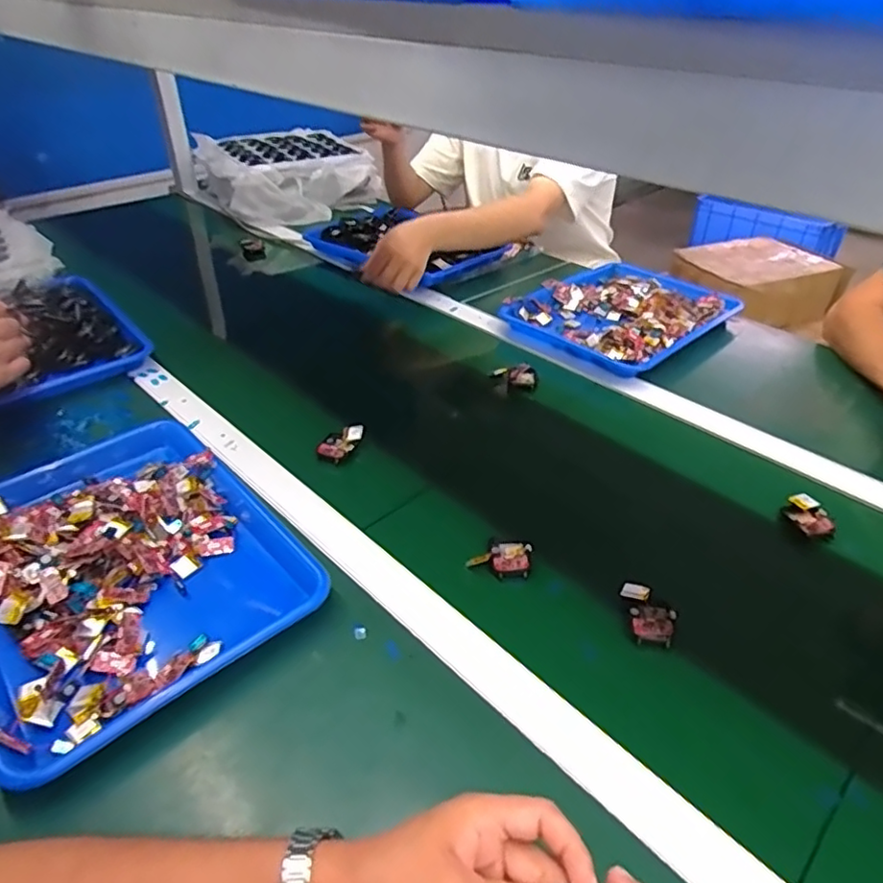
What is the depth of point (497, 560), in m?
0.554
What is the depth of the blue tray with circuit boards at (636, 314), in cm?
94.7
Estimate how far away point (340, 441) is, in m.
0.684
